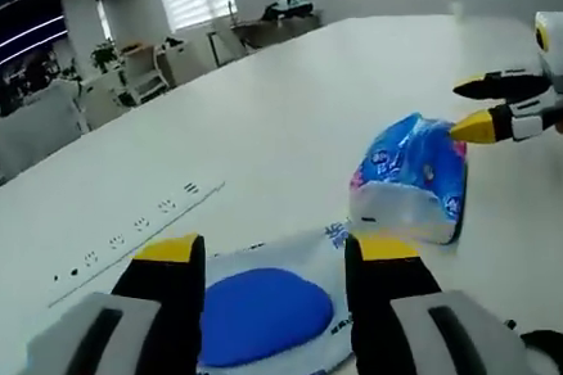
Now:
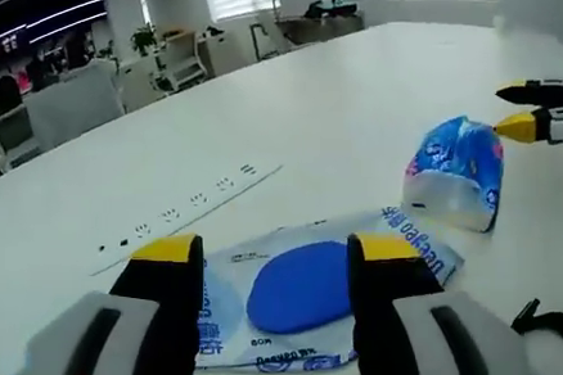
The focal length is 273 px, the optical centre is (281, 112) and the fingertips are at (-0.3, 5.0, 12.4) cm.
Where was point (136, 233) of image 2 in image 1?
[85, 261]
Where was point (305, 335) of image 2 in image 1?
[243, 369]
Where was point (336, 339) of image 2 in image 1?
[277, 373]
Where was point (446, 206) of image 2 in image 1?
[399, 219]
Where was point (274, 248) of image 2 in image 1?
[212, 275]
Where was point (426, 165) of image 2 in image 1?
[371, 175]
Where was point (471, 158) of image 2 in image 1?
[424, 163]
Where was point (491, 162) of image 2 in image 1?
[453, 161]
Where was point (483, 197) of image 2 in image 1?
[443, 206]
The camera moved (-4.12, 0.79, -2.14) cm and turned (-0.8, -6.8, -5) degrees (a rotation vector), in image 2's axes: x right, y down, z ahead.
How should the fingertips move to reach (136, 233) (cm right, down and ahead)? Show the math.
Same point in image 1: (85, 261)
Lens distortion: too large to triangulate
Depth ≈ 27.9 cm
Right of the camera ≈ -17.9 cm
Down from the camera ≈ 14.9 cm
Offset = (right, down, depth) - fingertips = (-17.9, 14.9, 27.9) - (-0.3, 5.0, 12.4) = (-17.6, 9.9, 15.5) cm
Would the fingertips close on that exact spot? no
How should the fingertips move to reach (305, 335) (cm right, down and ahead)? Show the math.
Same point in image 1: (243, 369)
Lens distortion: too large to triangulate
Depth ≈ 14.7 cm
Right of the camera ≈ 1.7 cm
Down from the camera ≈ 16.1 cm
Offset = (right, down, depth) - fingertips = (1.7, 16.1, 14.7) - (-0.3, 5.0, 12.4) = (2.0, 11.1, 2.3) cm
Would the fingertips close on that exact spot? no
